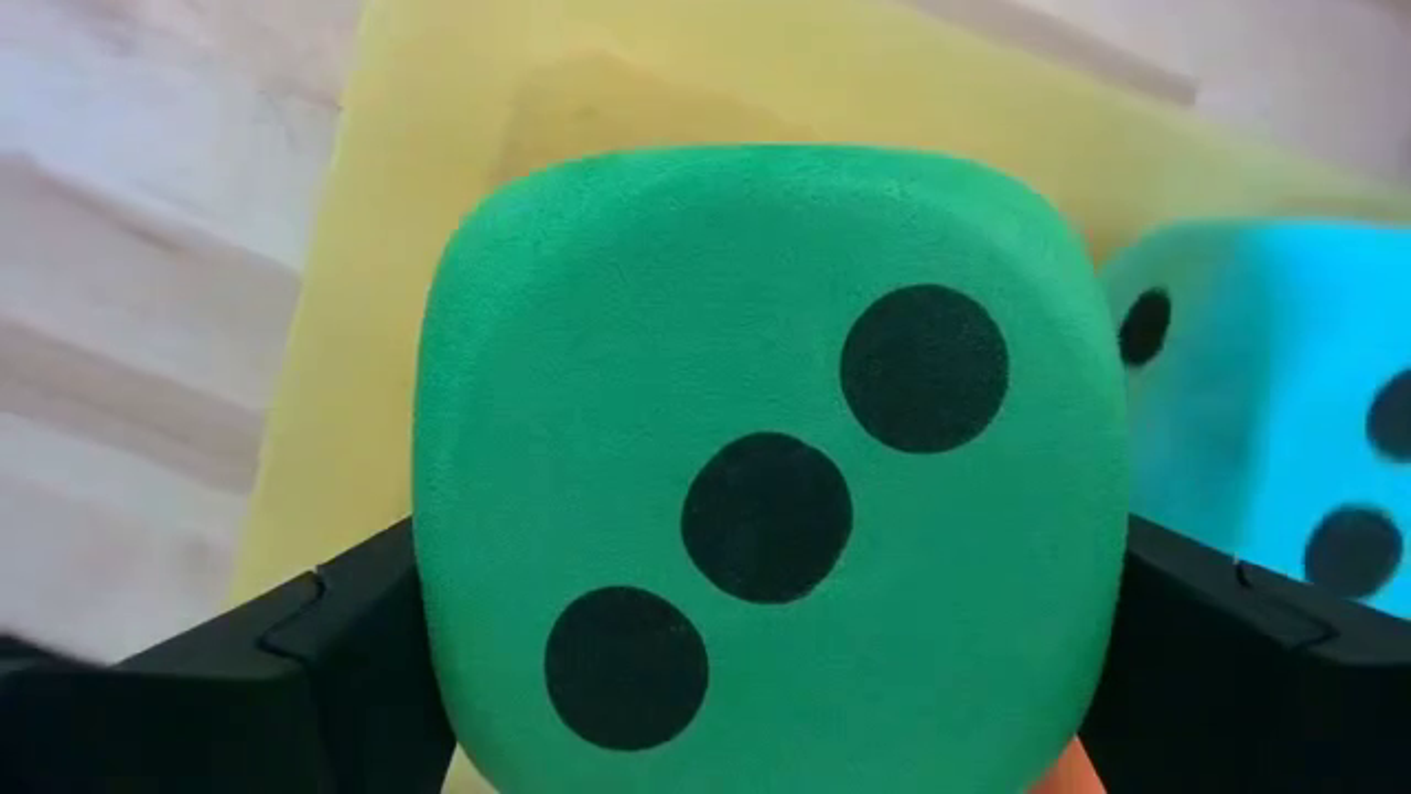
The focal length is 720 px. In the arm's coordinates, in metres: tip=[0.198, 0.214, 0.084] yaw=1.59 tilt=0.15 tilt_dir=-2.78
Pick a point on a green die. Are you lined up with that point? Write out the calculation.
Green die: pixel (759, 477)
Going straight down, the gripper lands at: (772, 514)
Error right in the image ≈ -0.003 m
Error up in the image ≈ 0.018 m
Image right, in the arm's axes = (cos(yaw), sin(yaw)) = (cos(1.59), sin(1.59)) = (-0.019, 1.000)
Image up, in the arm's axes = (-sin(yaw), cos(yaw)) = (-1.000, -0.019)
Move = error right * image right + error up * image up = -0.003 * (-0.019, 1.000) + 0.018 * (-1.000, -0.019) = (-0.018, -0.003) m
Target = tip + move = (0.198, 0.214) + (-0.018, -0.003) = (0.180, 0.211) m
Distance to move = sqrt((-0.018)^2 + (-0.003)^2) = 0.018 m
Lined up (within 0.02 m)? 0.018 < 0.02, so yes
